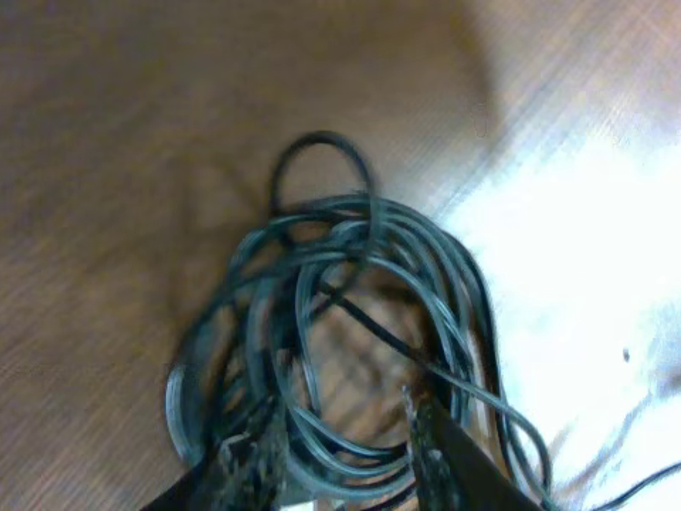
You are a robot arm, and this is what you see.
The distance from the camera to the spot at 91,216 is 129 mm.
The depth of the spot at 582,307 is 200 mm.
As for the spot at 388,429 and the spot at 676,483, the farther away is the spot at 676,483.
